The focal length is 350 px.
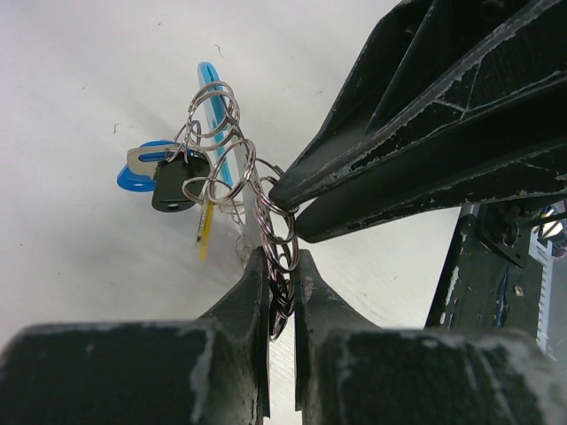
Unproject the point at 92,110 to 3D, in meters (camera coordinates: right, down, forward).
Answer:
(-0.150, -0.078, 0.261)

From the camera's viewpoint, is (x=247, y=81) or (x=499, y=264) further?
(x=499, y=264)

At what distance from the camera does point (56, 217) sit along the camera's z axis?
22.3 cm

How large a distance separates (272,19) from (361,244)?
0.272 m

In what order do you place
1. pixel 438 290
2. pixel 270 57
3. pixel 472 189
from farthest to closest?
pixel 270 57 > pixel 438 290 > pixel 472 189

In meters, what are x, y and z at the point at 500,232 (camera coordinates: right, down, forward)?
(0.237, 0.023, 0.384)

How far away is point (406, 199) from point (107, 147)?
0.235 meters

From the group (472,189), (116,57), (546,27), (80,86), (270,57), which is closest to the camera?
(546,27)

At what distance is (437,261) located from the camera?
1.123 ft

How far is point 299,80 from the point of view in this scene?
14.37 inches

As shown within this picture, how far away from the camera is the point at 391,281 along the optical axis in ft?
1.019

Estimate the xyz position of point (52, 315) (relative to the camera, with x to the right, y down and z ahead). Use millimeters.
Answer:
(-140, 61, 202)

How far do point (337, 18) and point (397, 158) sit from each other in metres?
0.408

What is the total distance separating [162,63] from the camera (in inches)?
11.96

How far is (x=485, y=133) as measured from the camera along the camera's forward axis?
91mm

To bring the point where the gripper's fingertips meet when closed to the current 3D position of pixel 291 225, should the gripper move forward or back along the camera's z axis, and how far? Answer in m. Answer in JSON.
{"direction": "back", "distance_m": 0.031}

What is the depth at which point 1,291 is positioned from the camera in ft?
0.647

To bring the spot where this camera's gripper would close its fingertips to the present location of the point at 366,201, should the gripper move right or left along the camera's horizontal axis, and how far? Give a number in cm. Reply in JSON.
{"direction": "right", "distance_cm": 2.5}

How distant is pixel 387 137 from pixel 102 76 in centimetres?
27.2

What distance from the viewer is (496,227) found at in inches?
15.17

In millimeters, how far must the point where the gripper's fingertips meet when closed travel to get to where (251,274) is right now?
39

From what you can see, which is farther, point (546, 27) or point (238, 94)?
point (238, 94)

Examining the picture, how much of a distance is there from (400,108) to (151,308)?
0.652 ft

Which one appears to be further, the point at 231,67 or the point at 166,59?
the point at 231,67

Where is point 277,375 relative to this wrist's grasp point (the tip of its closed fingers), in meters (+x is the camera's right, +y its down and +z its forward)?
(-0.005, 0.095, 0.090)

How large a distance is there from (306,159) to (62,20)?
0.294 m

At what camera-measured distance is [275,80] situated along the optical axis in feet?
1.152
